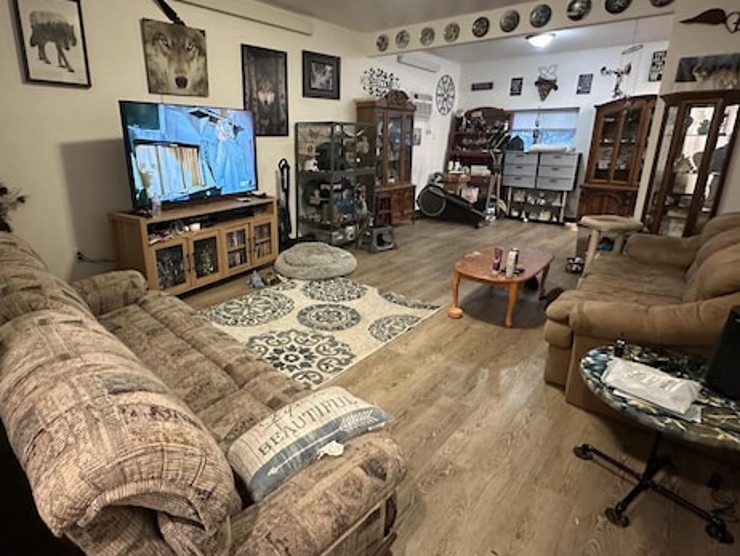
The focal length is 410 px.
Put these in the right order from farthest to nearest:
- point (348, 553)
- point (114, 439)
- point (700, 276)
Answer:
point (700, 276) > point (348, 553) > point (114, 439)

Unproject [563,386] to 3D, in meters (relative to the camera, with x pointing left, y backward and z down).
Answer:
(-1.03, -2.38, 0.58)

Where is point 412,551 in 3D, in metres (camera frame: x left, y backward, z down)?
(-0.13, -1.46, 0.92)

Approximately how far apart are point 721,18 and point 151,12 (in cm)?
429

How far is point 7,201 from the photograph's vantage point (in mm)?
2519

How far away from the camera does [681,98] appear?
128 inches

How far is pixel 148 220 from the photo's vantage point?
2879mm

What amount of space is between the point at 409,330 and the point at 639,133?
4726mm

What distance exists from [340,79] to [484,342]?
12.2 ft

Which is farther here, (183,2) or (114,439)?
(183,2)

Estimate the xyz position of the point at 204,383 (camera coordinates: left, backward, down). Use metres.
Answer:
(0.64, -1.53, 0.40)

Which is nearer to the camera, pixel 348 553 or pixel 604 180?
pixel 348 553

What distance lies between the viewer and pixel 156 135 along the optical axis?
291 centimetres

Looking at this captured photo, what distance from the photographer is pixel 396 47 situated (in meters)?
4.77

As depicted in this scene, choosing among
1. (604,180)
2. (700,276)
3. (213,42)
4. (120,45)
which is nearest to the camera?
(700,276)

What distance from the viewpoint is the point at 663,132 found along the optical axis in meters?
3.48

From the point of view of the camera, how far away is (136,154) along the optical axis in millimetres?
2822

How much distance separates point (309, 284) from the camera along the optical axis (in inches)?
143

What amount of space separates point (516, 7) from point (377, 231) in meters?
2.58

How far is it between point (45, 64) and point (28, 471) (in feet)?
10.2

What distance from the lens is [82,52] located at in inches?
106

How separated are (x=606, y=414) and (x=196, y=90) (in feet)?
12.5

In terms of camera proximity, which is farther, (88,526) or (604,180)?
(604,180)
